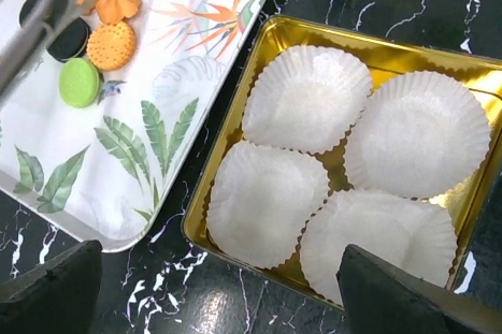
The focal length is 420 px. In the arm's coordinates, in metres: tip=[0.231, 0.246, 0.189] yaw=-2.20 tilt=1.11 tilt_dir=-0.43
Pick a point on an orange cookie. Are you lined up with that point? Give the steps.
Orange cookie: pixel (112, 44)
Going straight down, the gripper lands at: (302, 269)
Error right in the picture ≈ -0.159 m
Error up in the picture ≈ 0.202 m
Picture right, in the arm's axes = (cos(yaw), sin(yaw)) = (cos(-2.20), sin(-2.20)) = (-0.589, -0.808)
Picture up, in the arm's axes = (-sin(yaw), cos(yaw)) = (0.808, -0.589)
Move = error right × picture right + error up × picture up = -0.159 × (-0.589, -0.808) + 0.202 × (0.808, -0.589) = (0.257, 0.009) m
Goal = tip + move = (0.231, 0.246) + (0.257, 0.009) = (0.488, 0.255) m
Distance to move = √(0.257² + 0.009²) = 0.257 m
Lined up (within 0.02 m)? 0.257 ≥ 0.02, so no
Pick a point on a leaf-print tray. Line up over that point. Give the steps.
Leaf-print tray: pixel (95, 169)
Going straight down, the gripper lands at: (302, 269)
Error right in the picture ≈ -0.183 m
Error up in the picture ≈ 0.094 m
Picture right, in the arm's axes = (cos(yaw), sin(yaw)) = (cos(-2.20), sin(-2.20)) = (-0.589, -0.808)
Picture up, in the arm's axes = (-sin(yaw), cos(yaw)) = (0.808, -0.589)
Move = error right × picture right + error up × picture up = -0.183 × (-0.589, -0.808) + 0.094 × (0.808, -0.589) = (0.184, 0.092) m
Goal = tip + move = (0.231, 0.246) + (0.184, 0.092) = (0.415, 0.338) m
Distance to move = √(0.184² + 0.092²) = 0.206 m
Lined up already (within 0.02 m)? 0.206 ≥ 0.02, so no
